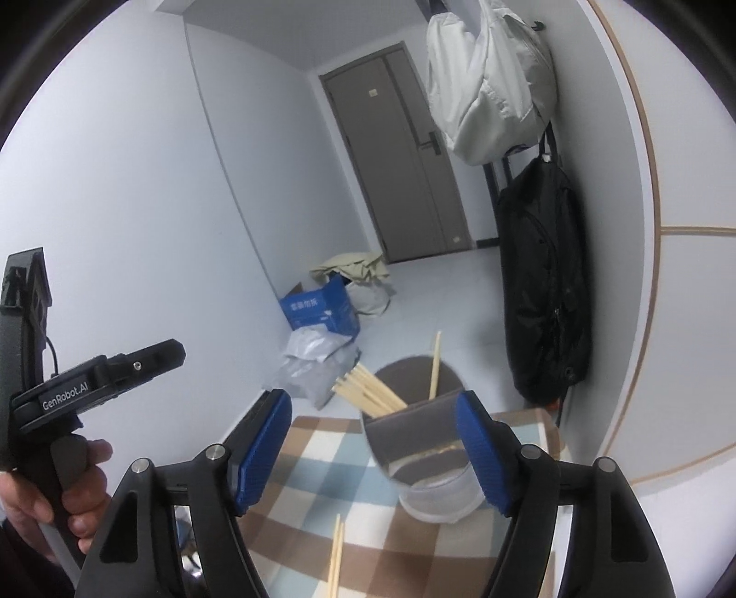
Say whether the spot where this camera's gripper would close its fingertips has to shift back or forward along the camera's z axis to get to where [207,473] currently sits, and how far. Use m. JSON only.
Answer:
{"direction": "back", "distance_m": 0.062}

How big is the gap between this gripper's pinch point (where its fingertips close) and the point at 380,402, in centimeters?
16.1

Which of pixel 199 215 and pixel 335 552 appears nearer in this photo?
pixel 335 552

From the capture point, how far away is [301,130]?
1785 mm

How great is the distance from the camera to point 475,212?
222.7 cm

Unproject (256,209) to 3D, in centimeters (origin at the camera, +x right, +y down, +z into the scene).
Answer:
(-65.0, -60.0, 137.7)

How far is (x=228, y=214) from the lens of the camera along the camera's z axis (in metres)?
1.196

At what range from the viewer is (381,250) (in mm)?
2672

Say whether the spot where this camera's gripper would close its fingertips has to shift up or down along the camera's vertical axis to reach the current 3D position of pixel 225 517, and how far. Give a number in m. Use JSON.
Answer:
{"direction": "down", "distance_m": 0.017}

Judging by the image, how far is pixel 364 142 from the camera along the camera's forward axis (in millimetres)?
2190

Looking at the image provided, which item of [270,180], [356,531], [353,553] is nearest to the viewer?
[353,553]

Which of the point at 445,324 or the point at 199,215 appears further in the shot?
the point at 445,324

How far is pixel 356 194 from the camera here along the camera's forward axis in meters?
2.432

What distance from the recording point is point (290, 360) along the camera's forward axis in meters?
1.408

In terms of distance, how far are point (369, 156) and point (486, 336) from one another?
1926 millimetres

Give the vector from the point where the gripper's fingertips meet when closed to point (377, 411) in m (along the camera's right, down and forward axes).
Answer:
(0.002, 0.058, 0.150)

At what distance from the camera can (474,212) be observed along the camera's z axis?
2233mm

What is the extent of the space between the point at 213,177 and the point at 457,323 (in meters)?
1.457

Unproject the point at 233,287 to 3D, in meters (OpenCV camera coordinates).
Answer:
(-0.664, -0.149, 1.213)

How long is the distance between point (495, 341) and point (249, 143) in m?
1.709

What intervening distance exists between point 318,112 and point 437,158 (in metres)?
1.138

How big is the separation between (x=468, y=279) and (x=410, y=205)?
3.180 ft

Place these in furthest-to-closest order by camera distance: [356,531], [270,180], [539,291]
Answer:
[270,180]
[539,291]
[356,531]

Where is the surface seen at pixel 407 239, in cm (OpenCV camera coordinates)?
(30.3, -74.3, 258.7)

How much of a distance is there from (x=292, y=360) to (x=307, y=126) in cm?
183.3

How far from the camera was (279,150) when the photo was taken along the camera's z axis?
5.129ft

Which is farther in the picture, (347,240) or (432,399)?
(347,240)
